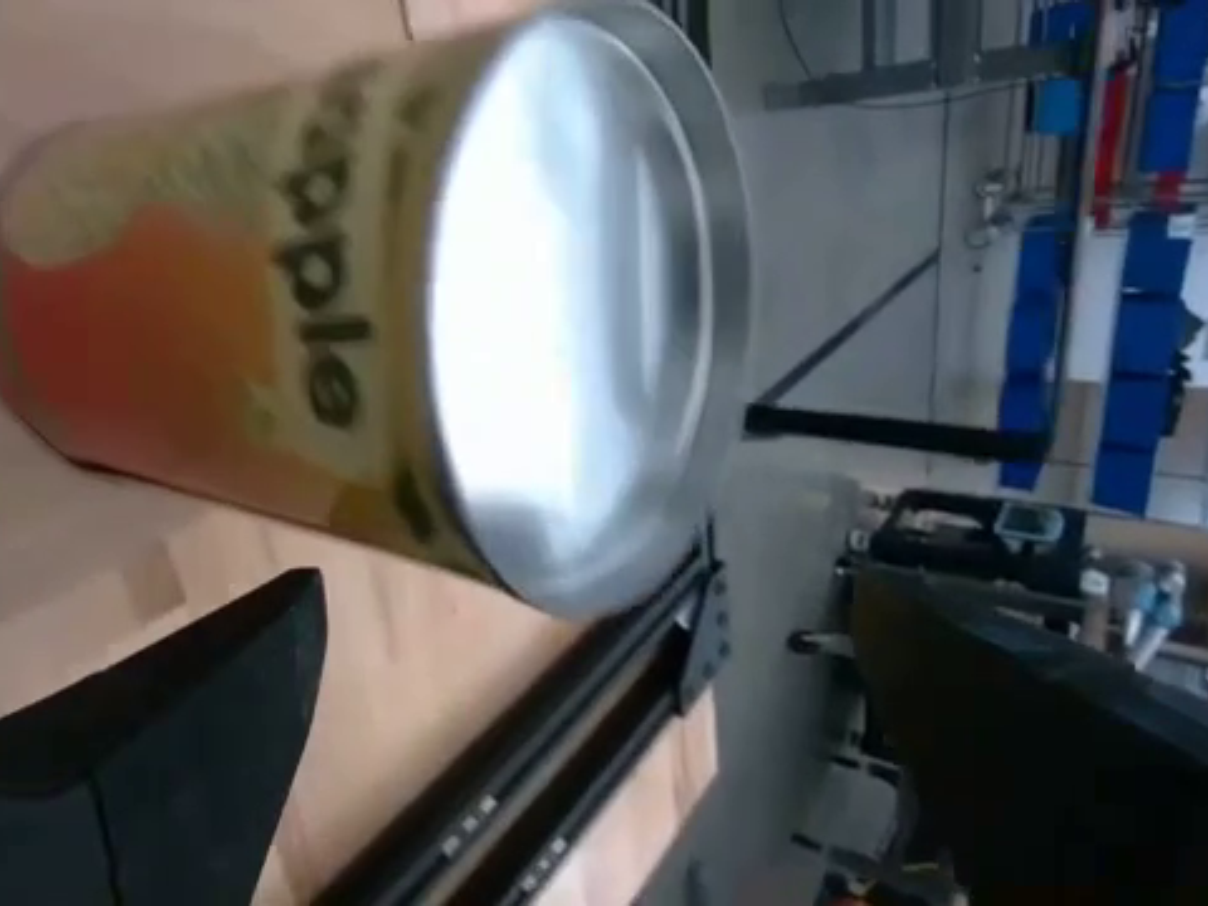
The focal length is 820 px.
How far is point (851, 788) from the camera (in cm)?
448.3
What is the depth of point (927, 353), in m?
4.412
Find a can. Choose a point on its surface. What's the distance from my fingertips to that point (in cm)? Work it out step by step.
Where the fingertips would meet: at (605, 599), depth ≈ 10.9 cm
Can: at (361, 288), depth ≈ 8.0 cm
Ahead = object depth − fingertip depth = 8.0 − 10.9 = -2.9 cm
Right of the fingertips ≈ -2.7 cm
Down from the fingertips ≈ -3.5 cm
Total distance = √(ahead² + right² + down²) = √((-2.9)² + (-2.7)² + (-3.5)²) = 5.3 cm
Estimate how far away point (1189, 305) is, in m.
4.289
